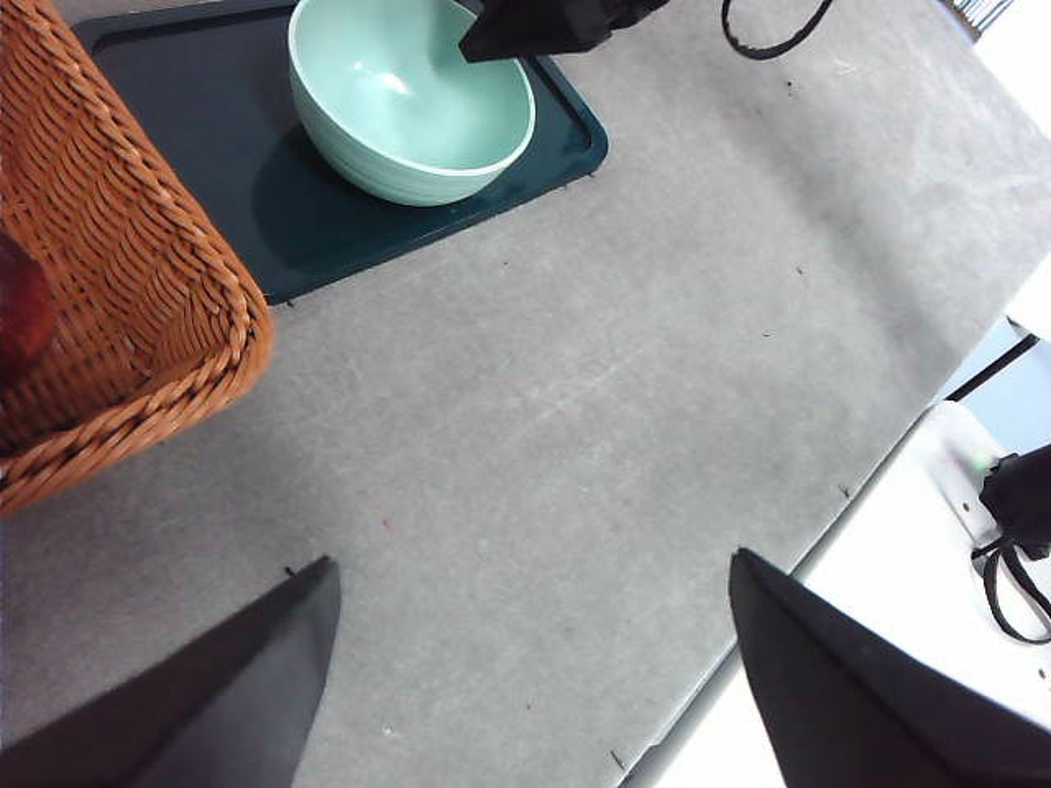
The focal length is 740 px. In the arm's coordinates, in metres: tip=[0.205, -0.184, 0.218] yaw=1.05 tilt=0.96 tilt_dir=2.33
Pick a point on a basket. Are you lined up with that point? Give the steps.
Basket: at (114, 248)
Going straight down, the gripper lands at: (341, 730)
Error right in the image ≈ -0.115 m
Error up in the image ≈ 0.159 m
Image right, in the arm's axes = (cos(yaw), sin(yaw)) = (cos(1.05), sin(1.05)) = (0.498, 0.867)
Image up, in the arm's axes = (-sin(yaw), cos(yaw)) = (-0.867, 0.498)
Move = error right × image right + error up × image up = -0.115 × (0.498, 0.867) + 0.159 × (-0.867, 0.498) = (-0.195, -0.021) m
Target = tip + move = (0.205, -0.184) + (-0.195, -0.021) = (0.010, -0.205) m
Distance to move = √((-0.195)² + (-0.021)²) = 0.196 m
Lined up (within 0.02 m)? 0.196 ≥ 0.02, so no
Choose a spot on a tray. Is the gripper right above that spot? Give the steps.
Tray: at (567, 138)
Going straight down, the gripper lands at: (341, 730)
Error right in the image ≈ 0.091 m
Error up in the image ≈ 0.342 m
Image right, in the arm's axes = (cos(yaw), sin(yaw)) = (cos(1.05), sin(1.05)) = (0.498, 0.867)
Image up, in the arm's axes = (-sin(yaw), cos(yaw)) = (-0.867, 0.498)
Move = error right × image right + error up × image up = 0.091 × (0.498, 0.867) + 0.342 × (-0.867, 0.498) = (-0.251, 0.249) m
Target = tip + move = (0.205, -0.184) + (-0.251, 0.249) = (-0.046, 0.065) m
Distance to move = √((-0.251)² + 0.249²) = 0.354 m
Lined up (within 0.02 m)? 0.354 ≥ 0.02, so no
